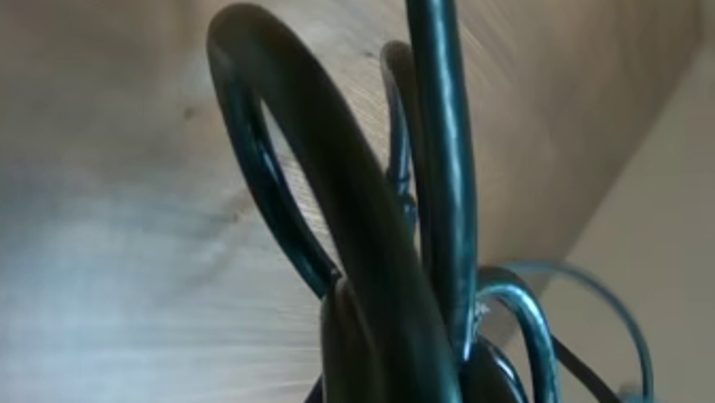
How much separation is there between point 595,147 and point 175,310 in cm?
54.7

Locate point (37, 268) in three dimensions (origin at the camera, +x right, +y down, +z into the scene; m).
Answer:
(-0.120, 0.024, 0.274)

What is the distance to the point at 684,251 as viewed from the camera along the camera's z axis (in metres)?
0.89

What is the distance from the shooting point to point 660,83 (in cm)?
82.0

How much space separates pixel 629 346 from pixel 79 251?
795 millimetres

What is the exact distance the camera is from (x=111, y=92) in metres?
0.25

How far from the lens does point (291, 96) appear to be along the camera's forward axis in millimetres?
68

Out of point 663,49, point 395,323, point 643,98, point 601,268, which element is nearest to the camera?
point 395,323

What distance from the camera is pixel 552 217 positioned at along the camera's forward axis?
78.0 centimetres

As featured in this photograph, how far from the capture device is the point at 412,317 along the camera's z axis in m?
0.07

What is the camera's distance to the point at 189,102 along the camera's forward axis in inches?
11.04

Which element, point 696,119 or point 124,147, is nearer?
point 124,147

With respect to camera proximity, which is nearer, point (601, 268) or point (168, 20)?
point (168, 20)

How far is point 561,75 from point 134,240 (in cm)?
38.7

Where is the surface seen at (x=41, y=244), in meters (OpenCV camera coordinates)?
(-0.117, 0.015, 0.269)

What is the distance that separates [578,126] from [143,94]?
504 mm

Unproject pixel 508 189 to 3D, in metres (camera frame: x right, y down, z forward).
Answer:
(0.136, -0.011, 0.613)

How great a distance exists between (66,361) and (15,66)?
150mm

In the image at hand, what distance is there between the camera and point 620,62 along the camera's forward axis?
65.2 centimetres

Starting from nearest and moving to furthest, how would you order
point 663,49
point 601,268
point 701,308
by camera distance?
point 663,49
point 701,308
point 601,268

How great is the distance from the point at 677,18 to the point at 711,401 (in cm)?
47.8

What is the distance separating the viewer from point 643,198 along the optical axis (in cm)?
91.6

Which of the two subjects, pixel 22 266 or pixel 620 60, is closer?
pixel 22 266
